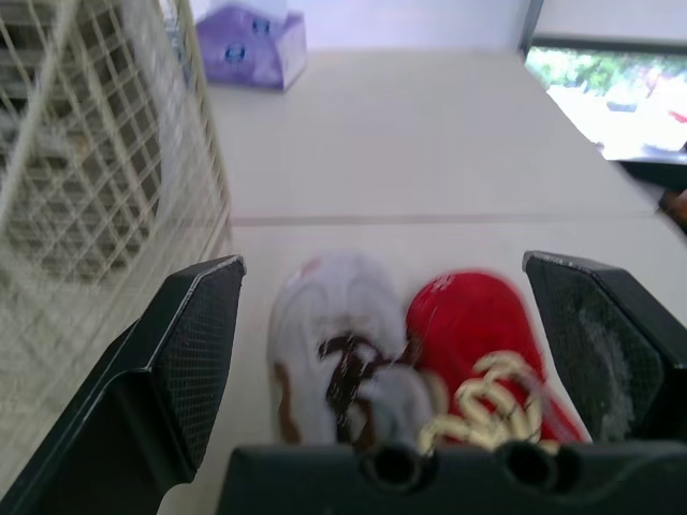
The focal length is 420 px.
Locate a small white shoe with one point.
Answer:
(332,342)

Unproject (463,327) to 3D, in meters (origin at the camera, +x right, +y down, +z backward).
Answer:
(0.059, 0.034, -0.200)

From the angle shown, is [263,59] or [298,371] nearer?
[298,371]

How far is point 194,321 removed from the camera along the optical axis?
7.2 centimetres

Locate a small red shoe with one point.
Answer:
[477, 342]

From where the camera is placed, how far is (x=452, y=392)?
0.173 m

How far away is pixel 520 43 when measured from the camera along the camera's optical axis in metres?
0.755

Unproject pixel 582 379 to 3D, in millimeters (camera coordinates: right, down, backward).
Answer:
(45, 23, -76)

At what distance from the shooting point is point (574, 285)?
79 millimetres

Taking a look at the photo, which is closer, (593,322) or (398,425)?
(593,322)

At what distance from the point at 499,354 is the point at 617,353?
12.7cm

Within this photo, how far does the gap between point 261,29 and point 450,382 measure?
17.01 inches

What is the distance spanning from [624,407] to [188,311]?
7.3cm

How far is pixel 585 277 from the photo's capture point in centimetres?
7.6

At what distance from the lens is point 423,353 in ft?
0.626

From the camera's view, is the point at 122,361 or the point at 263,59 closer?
the point at 122,361

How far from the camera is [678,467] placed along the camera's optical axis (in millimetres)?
49

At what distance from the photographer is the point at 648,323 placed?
63mm

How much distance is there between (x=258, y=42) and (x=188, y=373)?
1.515 feet

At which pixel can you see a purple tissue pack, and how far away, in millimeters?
(249,48), 452 millimeters
